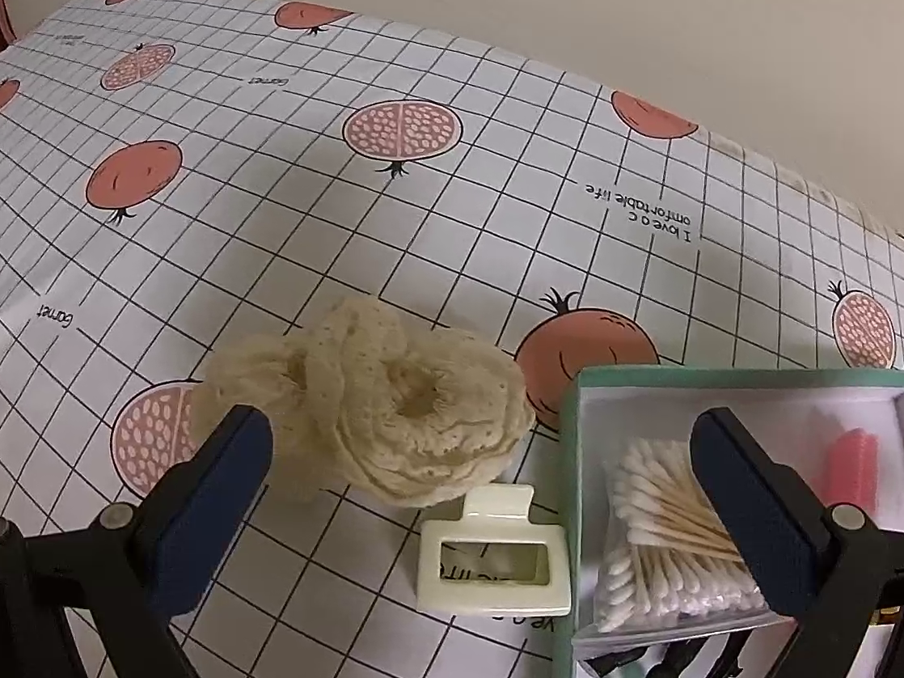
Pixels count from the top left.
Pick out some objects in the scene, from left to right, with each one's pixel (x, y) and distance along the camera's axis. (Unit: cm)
- beige scrunchie: [407, 416], 15.6 cm
- cotton swab: [675, 558], 13.4 cm
- pink plastic object: [851, 471], 17.3 cm

